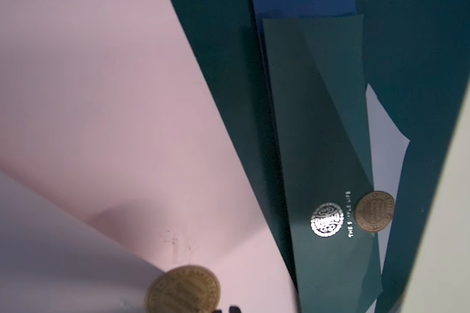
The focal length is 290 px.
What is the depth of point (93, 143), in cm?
10.4
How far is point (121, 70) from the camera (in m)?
0.107
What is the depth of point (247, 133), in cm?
15.2
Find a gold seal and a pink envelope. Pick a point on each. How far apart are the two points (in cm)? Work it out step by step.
Gold seal: pixel (168, 295), depth ~ 10.9 cm
Pink envelope: pixel (24, 43), depth ~ 8.9 cm
Offset in the image plane ~ 9.1 cm
Depth offset = 10.9 - 8.9 = 2.0 cm
Distance = sqrt(offset in the image plane**2 + depth offset**2) = sqrt(9.1**2 + 2.0**2) = 9.3 cm
